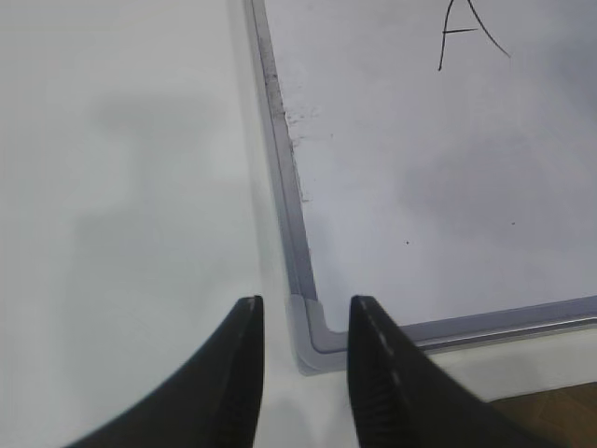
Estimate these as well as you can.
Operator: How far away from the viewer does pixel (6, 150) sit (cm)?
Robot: 34.0 centimetres
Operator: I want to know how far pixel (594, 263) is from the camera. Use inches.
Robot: 12.2 inches
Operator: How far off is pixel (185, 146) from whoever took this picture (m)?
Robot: 0.346 metres
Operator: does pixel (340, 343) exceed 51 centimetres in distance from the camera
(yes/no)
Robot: no
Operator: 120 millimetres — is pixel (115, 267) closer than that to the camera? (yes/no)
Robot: no
